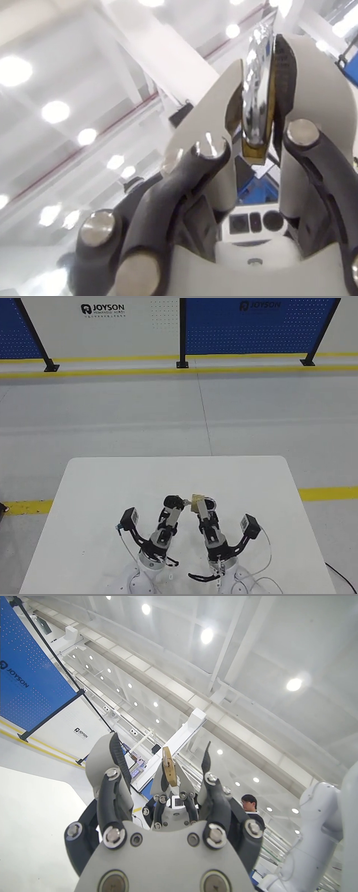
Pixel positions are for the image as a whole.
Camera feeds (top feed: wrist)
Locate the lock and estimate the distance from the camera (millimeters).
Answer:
(252,113), 154 millimeters

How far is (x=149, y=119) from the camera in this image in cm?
582.8

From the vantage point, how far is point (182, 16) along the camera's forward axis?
438.1 cm

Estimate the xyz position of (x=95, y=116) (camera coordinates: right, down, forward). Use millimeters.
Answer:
(-1235, -489, 5240)

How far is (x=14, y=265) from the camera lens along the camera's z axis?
242.92 inches

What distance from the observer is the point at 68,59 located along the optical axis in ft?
13.208

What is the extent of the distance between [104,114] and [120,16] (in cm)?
233.4

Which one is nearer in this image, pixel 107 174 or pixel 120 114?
pixel 120 114

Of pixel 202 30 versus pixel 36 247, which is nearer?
pixel 202 30

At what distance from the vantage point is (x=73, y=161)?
5.741 m

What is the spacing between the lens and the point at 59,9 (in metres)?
2.871

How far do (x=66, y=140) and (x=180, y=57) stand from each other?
2711 millimetres

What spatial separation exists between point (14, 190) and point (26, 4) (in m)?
3.426

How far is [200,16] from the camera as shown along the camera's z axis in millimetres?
4560

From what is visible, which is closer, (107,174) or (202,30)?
(202,30)

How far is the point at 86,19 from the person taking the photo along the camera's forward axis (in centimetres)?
364.1

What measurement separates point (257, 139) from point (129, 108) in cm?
553.4

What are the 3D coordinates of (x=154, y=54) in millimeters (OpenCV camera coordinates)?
(-278, -961, 3377)
